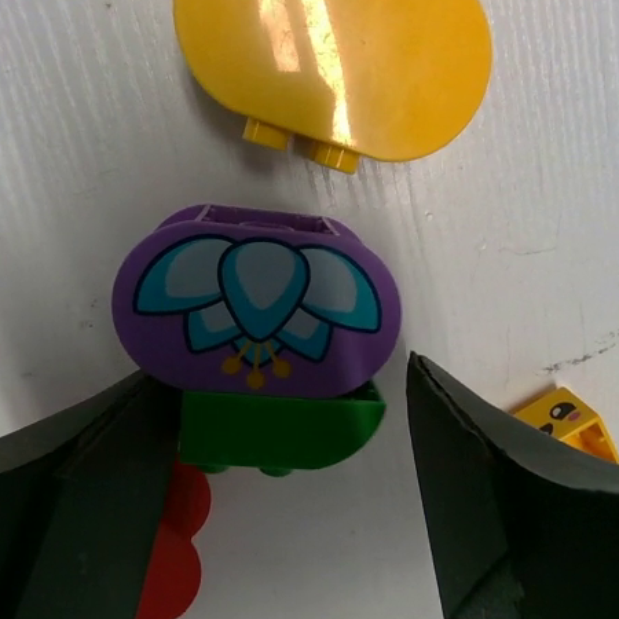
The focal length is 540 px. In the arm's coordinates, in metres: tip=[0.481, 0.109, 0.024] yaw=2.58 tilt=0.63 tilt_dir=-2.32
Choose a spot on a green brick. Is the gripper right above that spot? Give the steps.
Green brick: at (277, 433)
Going straight down, the gripper lands at: (295, 366)
Error right in the picture ≈ -0.007 m
Error up in the picture ≈ -0.002 m
Picture right, in the arm's axes = (cos(yaw), sin(yaw)) = (cos(2.58), sin(2.58)) = (-0.846, 0.533)
Picture up, in the arm's axes = (-sin(yaw), cos(yaw)) = (-0.533, -0.846)
Move = error right × picture right + error up × picture up = -0.007 × (-0.846, 0.533) + (-0.002) × (-0.533, -0.846) = (0.007, -0.002) m
Target = tip + move = (0.481, 0.109) + (0.007, -0.002) = (0.488, 0.107) m
Length of the move = √(0.007² + (-0.002)²) = 0.007 m
Lined up (within 0.02 m)? 0.007 < 0.02, so yes
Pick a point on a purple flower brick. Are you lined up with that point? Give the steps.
Purple flower brick: at (256, 299)
Going straight down, the gripper lands at: (295, 366)
Error right in the picture ≈ -0.011 m
Error up in the picture ≈ 0.029 m
Picture right, in the arm's axes = (cos(yaw), sin(yaw)) = (cos(2.58), sin(2.58)) = (-0.846, 0.533)
Picture up, in the arm's axes = (-sin(yaw), cos(yaw)) = (-0.533, -0.846)
Move = error right × picture right + error up × picture up = -0.011 × (-0.846, 0.533) + 0.029 × (-0.533, -0.846) = (-0.006, -0.030) m
Target = tip + move = (0.481, 0.109) + (-0.006, -0.030) = (0.475, 0.079) m
Length of the move = √((-0.006)² + (-0.030)²) = 0.031 m
Lined up (within 0.02 m)? 0.031 ≥ 0.02, so no
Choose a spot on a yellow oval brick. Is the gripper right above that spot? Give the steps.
Yellow oval brick: at (332, 51)
Going straight down, the gripper lands at: (295, 366)
Error right in the picture ≈ 0.004 m
Error up in the picture ≈ 0.076 m
Picture right, in the arm's axes = (cos(yaw), sin(yaw)) = (cos(2.58), sin(2.58)) = (-0.846, 0.533)
Picture up, in the arm's axes = (-sin(yaw), cos(yaw)) = (-0.533, -0.846)
Move = error right × picture right + error up × picture up = 0.004 × (-0.846, 0.533) + 0.076 × (-0.533, -0.846) = (-0.044, -0.062) m
Target = tip + move = (0.481, 0.109) + (-0.044, -0.062) = (0.437, 0.047) m
Length of the move = √((-0.044)² + (-0.062)²) = 0.076 m
Lined up (within 0.02 m)? 0.076 ≥ 0.02, so no
